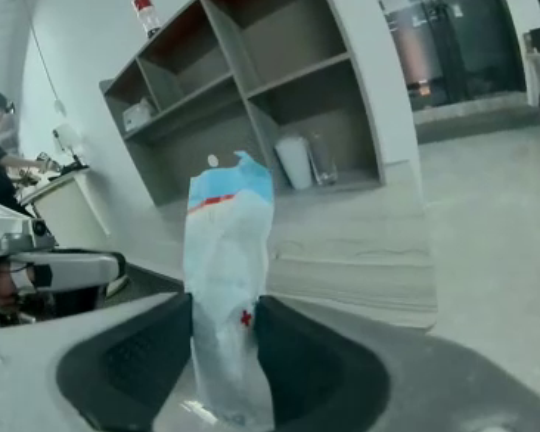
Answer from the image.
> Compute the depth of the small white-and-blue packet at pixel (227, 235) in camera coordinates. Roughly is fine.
~4 inches
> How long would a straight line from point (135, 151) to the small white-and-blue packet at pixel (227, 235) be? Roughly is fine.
~37 inches
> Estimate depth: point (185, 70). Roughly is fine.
~24 inches
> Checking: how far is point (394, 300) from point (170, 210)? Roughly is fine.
~31 inches
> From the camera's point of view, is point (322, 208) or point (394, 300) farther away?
point (322, 208)
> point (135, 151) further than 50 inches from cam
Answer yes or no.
no
